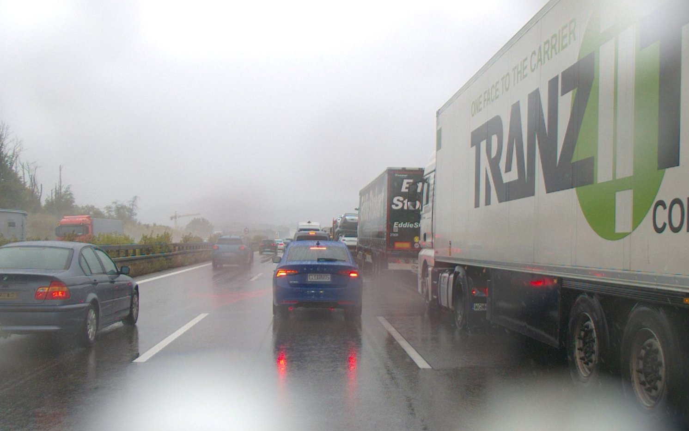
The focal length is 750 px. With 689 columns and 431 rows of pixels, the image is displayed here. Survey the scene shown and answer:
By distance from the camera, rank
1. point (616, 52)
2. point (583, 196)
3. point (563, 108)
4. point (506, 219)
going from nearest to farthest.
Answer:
point (616, 52) < point (583, 196) < point (563, 108) < point (506, 219)

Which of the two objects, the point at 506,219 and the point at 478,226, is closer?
the point at 506,219

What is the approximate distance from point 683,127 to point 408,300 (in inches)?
850

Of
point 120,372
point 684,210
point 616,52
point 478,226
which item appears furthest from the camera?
point 478,226

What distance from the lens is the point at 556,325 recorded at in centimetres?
802

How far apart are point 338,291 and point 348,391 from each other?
1.75m

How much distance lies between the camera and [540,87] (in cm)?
865

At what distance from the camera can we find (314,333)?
45.1 ft

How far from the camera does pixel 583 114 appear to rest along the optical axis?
6.93 meters

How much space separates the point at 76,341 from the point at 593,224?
20.6 ft

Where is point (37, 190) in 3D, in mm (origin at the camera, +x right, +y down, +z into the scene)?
(-3834, -293, 9221)

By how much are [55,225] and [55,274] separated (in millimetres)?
582

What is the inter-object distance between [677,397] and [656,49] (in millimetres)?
2558

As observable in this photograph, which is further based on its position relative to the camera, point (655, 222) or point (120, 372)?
point (120, 372)

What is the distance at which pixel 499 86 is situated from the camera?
34.2 ft

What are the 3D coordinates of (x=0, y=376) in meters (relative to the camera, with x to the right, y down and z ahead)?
(-4.21, 1.88, 8.98)

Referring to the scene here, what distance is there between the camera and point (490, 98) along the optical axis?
11.0 m

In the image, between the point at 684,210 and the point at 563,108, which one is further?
the point at 563,108

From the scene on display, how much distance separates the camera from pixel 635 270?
6138mm

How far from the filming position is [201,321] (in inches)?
541

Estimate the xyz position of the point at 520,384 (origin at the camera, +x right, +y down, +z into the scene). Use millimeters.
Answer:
(1879, 1718, 7985)

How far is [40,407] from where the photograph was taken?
354 inches

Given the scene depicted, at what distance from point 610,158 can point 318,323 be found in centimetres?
792
